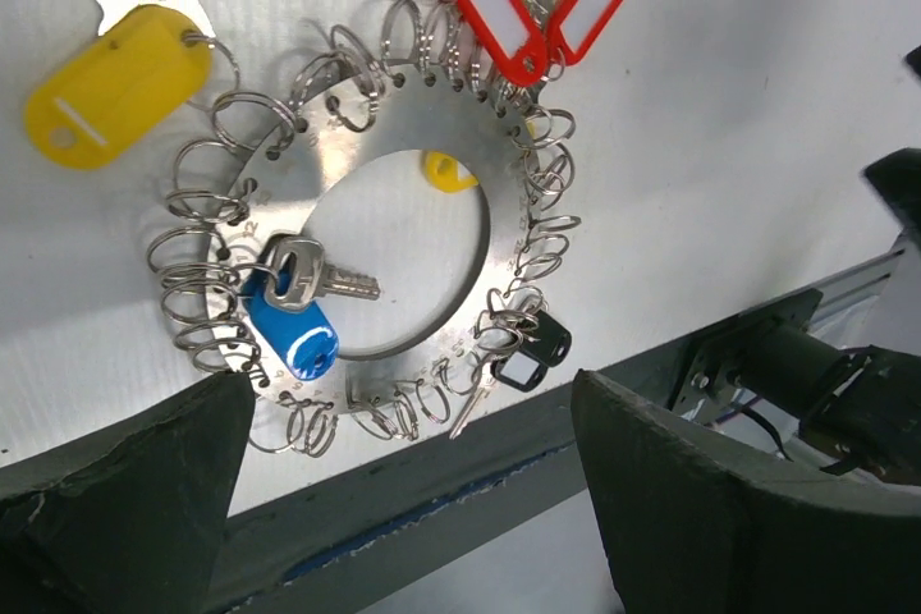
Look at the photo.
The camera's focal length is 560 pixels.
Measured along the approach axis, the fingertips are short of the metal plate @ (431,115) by 3.5 inches.
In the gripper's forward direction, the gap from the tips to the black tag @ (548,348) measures 3.6 inches.
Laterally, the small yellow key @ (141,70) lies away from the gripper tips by 2.6 inches to the left.
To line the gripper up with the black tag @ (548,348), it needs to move 2.8 inches to the right.
